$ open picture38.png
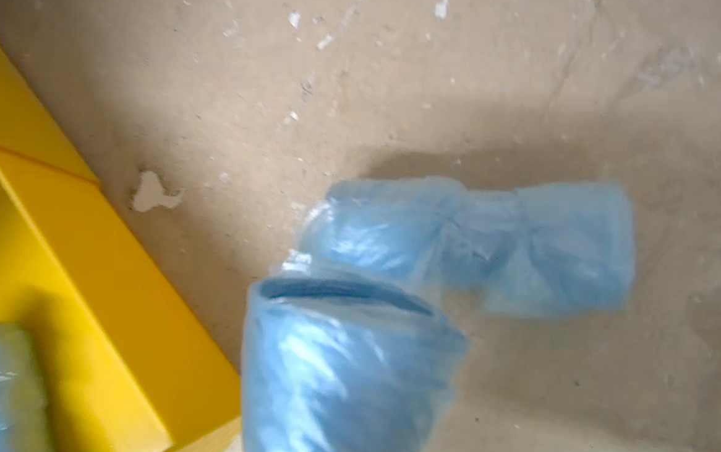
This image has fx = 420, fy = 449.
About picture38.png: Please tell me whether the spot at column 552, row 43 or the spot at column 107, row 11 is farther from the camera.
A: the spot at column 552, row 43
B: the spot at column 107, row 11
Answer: B
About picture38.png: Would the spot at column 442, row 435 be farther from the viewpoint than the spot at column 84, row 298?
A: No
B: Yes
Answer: B
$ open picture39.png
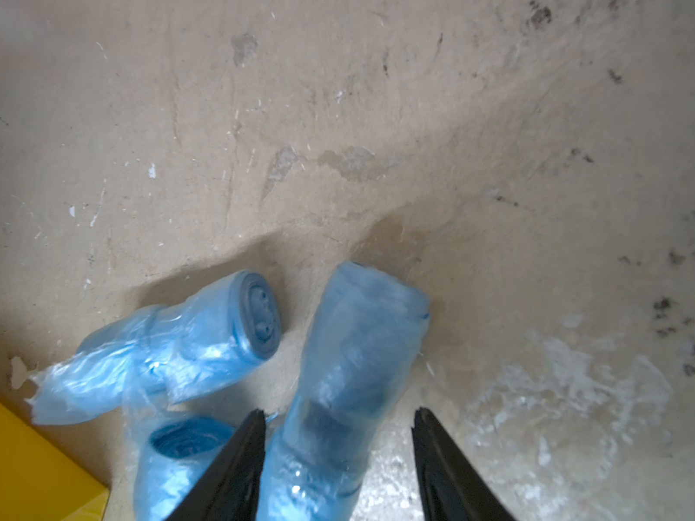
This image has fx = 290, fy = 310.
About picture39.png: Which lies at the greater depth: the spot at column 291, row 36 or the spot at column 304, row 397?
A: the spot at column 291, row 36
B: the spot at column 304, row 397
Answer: A
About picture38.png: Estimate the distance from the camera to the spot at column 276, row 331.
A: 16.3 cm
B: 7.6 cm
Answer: B
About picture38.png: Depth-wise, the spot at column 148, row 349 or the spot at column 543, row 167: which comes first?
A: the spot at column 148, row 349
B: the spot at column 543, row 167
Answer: A
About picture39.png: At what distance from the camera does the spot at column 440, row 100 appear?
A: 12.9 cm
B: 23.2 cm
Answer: A
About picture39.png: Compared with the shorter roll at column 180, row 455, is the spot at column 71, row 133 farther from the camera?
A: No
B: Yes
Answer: B
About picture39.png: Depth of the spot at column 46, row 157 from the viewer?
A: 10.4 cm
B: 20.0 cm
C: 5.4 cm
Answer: B
